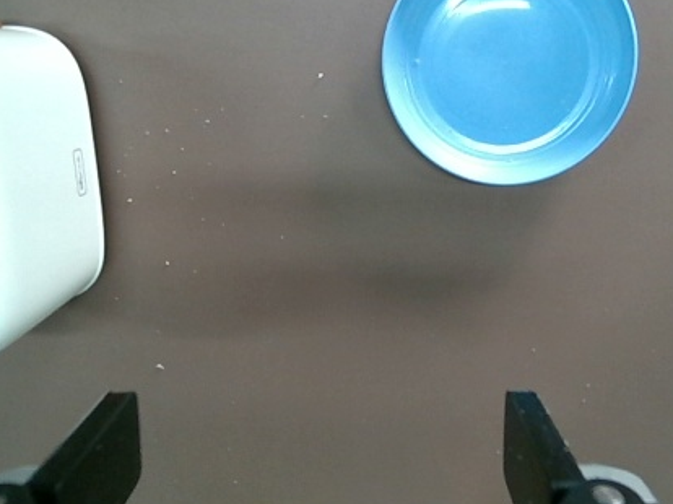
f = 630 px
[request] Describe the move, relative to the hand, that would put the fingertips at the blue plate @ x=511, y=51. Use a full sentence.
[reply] The end effector reaches the blue plate with its fingertips after moving 12.9 cm right, 12.5 cm up and 35.6 cm forward.
